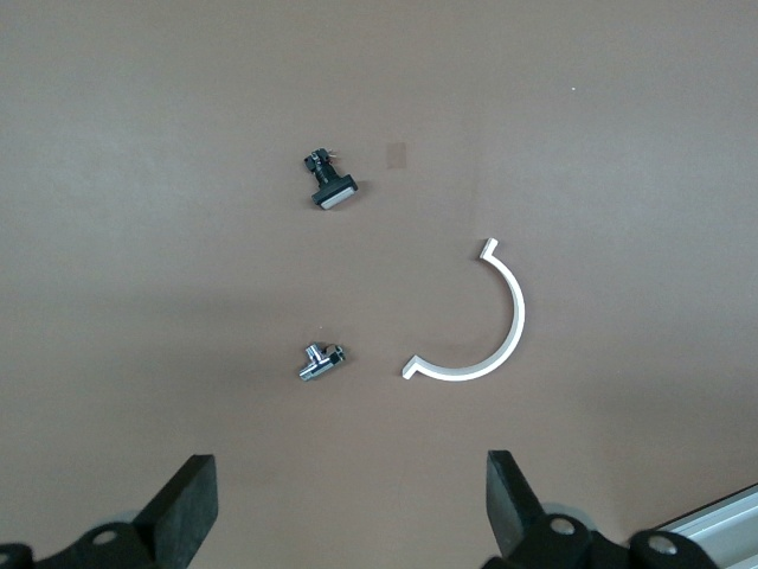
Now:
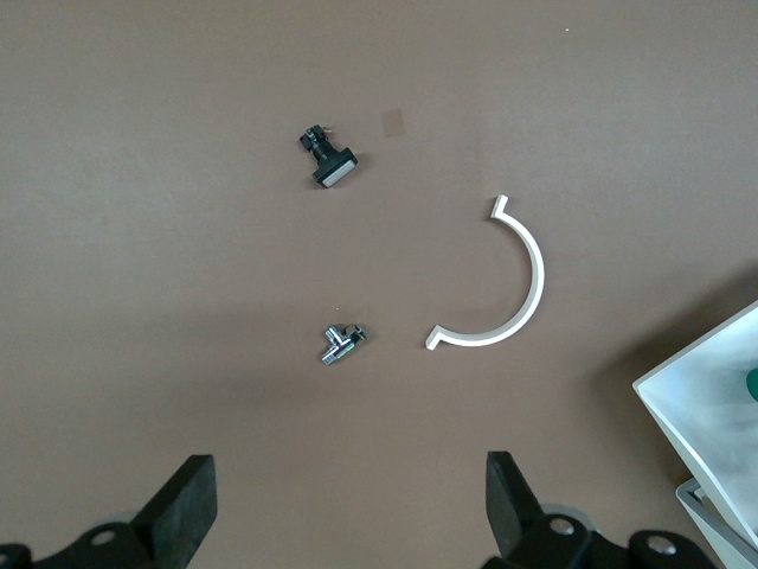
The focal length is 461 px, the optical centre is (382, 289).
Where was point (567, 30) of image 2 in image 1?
[574, 88]
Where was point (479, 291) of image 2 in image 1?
[459, 327]
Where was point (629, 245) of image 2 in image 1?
[609, 301]
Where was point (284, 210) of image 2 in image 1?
[281, 226]
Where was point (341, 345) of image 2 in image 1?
[320, 363]
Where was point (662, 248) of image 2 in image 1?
[641, 307]
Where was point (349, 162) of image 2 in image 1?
[349, 189]
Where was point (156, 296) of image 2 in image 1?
[146, 293]
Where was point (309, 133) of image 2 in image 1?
[314, 155]
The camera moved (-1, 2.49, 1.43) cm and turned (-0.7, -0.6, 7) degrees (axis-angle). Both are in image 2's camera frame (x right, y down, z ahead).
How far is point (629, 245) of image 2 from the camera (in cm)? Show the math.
In image 1: (609, 301)
Lens distortion: small
Corrected for the turn = (609, 301) rotated by (0.7, 0.6, -7) degrees = (614, 267)
Shift in y = 267 − 245 = 22 px
Pixels from centre = 267 − 289 = -22 px
Depth = (focal length × move down − pixels from centre × move ahead) / shift = (461 × 2.49 − (-22) × 1.43) / 22 = (1147.89 − (-31.46)) / 22 = 1179.35 / 22 = 53.6 cm
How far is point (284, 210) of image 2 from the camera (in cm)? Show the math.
In image 1: (281, 226)
Lens distortion: small
Corrected for the turn = (281, 226) rotated by (0.7, 0.6, -7) degrees = (279, 233)
Shift in y = 233 − 210 = 23 px
Pixels from centre = 233 − 289 = -56 px
Depth = (focal length × move down − pixels from centre × move ahead) / shift = (461 × 2.49 − (-56) × 1.43) / 23 = (1147.89 − (-80.08)) / 23 = 1227.97 / 23 = 53.4 cm
